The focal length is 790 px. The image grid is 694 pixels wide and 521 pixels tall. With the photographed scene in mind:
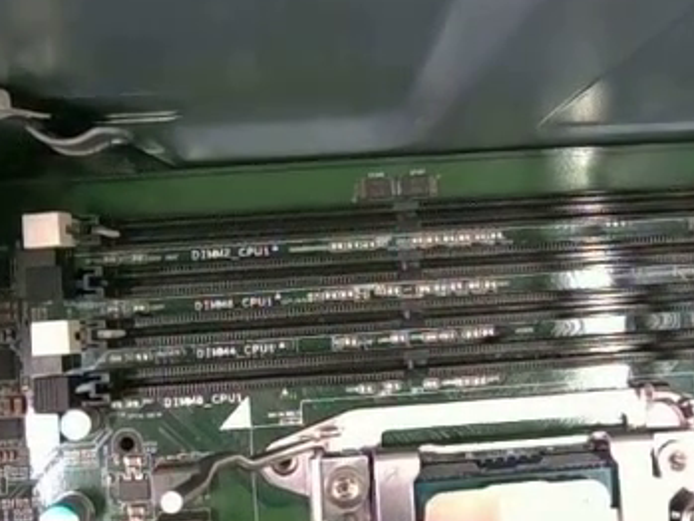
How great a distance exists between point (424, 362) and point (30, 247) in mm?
81

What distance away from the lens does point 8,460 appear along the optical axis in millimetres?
160

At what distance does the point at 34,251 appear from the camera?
150 millimetres

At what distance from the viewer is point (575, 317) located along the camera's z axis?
0.548ft

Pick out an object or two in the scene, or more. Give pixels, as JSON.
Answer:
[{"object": "thin wire lever", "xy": [233, 464]}]

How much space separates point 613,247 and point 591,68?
0.181 ft

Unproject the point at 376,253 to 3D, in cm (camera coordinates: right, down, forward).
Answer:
(0.6, -0.1, 16.6)

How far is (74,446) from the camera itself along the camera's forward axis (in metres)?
0.161

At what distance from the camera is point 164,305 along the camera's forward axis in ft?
0.531

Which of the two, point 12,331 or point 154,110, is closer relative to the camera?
point 154,110

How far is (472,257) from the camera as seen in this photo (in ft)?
0.546

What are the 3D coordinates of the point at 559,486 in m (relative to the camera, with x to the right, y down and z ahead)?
(0.043, 0.046, 0.159)

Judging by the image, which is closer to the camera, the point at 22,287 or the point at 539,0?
the point at 539,0

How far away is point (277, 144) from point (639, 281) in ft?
0.268

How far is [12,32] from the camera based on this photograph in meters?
0.100

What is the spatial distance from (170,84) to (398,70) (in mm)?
36

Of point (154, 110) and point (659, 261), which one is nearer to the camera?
point (154, 110)

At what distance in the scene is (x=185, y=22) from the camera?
10.1cm
